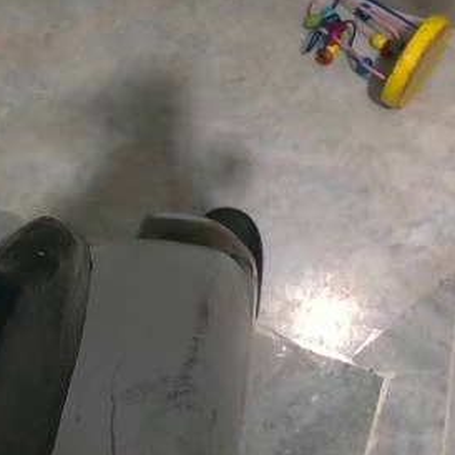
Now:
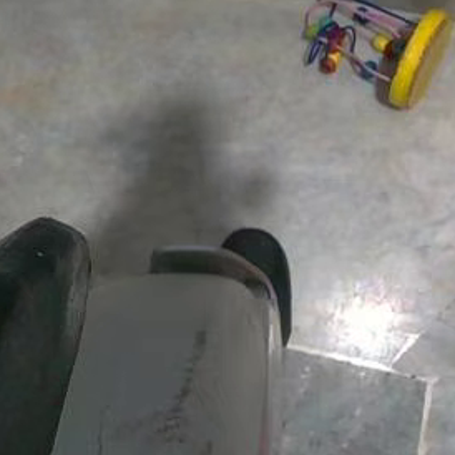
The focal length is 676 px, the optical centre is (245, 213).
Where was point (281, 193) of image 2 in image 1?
[263, 177]
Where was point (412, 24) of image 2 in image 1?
[413, 26]
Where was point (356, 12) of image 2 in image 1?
[359, 7]
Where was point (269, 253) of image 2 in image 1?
[249, 234]
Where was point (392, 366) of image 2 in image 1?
[352, 358]
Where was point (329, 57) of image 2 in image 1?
[327, 48]
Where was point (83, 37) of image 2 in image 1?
out of view
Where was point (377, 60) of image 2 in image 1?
[374, 57]
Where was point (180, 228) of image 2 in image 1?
[159, 200]
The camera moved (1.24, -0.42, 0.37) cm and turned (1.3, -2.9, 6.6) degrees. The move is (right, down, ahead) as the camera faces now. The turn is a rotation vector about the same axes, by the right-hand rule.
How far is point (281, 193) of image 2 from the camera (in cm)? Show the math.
In image 1: (263, 177)
Lens distortion: small
With the camera's turn undone = (263, 177) rotated by (-1.3, 2.9, -6.6) degrees = (294, 188)
Shift in x = 294 − 281 = 13 px
Pixels from centre = 294 − 245 = 49 px
Depth = (focal length × move right − pixels from centre × move ahead) / shift = (676 × 1.24 − 49 × 0.37) / 13 = (838.24 − 18.13) / 13 = 820.11 / 13 = 63.1 cm
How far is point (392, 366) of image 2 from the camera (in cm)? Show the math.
In image 1: (352, 358)
Lens distortion: small
With the camera's turn undone = (352, 358) rotated by (-1.3, 2.9, -6.6) degrees = (405, 360)
Shift in x = 405 − 392 = 13 px
Pixels from centre = 405 − 245 = 160 px
Depth = (focal length × move right − pixels from centre × move ahead) / shift = (676 × 1.24 − 160 × 0.37) / 13 = (838.24 − 59.2) / 13 = 779.04 / 13 = 59.9 cm
